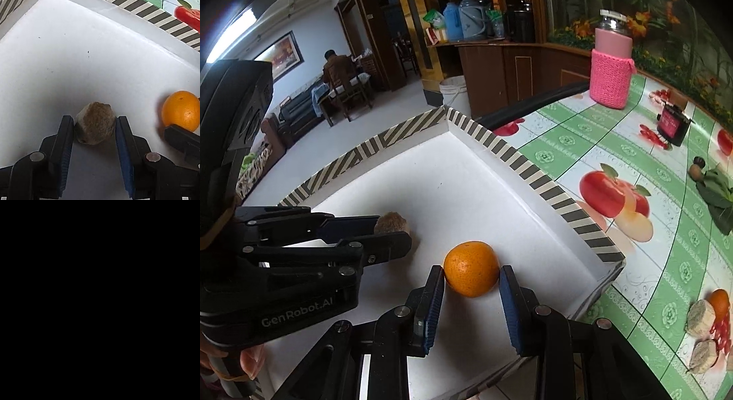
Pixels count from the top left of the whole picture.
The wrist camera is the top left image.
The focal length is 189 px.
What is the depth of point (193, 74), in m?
0.174
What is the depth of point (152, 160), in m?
0.075
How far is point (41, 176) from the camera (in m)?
0.071
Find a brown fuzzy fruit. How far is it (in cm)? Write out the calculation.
Pixel: (95, 127)
Endpoints: (92, 145), (96, 101)
Size in pixels = sqrt((96 - 92)^2 + (145 - 101)^2) = 44 px
Actual size ≈ 2.8 cm
Distance = focal length * actual size / size in pixels = 189 * 2.8 / 44 = 12.0 cm
